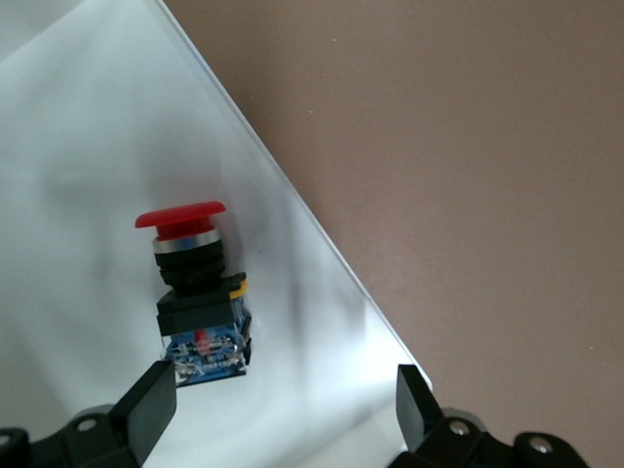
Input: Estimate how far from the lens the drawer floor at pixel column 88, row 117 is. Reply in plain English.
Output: From the viewpoint of this photo, the drawer floor at pixel column 88, row 117 is 7.1 inches away.
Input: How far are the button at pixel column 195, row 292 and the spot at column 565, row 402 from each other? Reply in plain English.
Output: The segment joining the button at pixel column 195, row 292 and the spot at column 565, row 402 has a length of 14.3 inches.
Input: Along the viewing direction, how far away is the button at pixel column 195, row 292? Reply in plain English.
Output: Seen from the camera, the button at pixel column 195, row 292 lies at a depth of 6.6 inches.
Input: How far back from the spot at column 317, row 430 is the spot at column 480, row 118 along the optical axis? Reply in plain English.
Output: Relative to the spot at column 317, row 430, the spot at column 480, row 118 is further back by 4.8 inches.
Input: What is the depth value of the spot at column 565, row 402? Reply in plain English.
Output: The spot at column 565, row 402 is at a depth of 13.7 inches.
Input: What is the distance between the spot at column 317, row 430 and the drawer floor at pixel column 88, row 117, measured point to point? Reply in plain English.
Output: As the crow flies, the spot at column 317, row 430 to the drawer floor at pixel column 88, row 117 is 7.8 inches.
